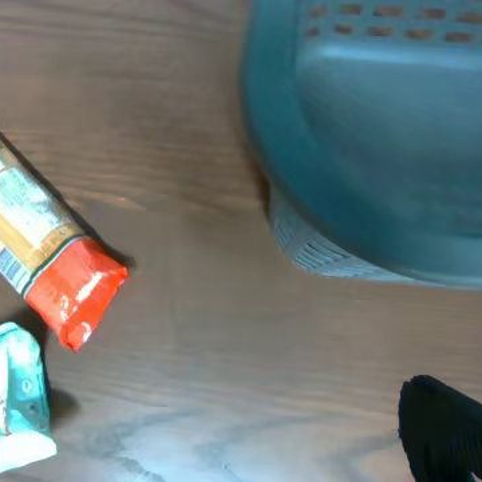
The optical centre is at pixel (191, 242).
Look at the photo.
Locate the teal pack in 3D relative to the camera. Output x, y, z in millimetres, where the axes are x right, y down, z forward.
(-152, 99, 356)
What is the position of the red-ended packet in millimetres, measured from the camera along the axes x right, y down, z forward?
(-115, 22, 374)
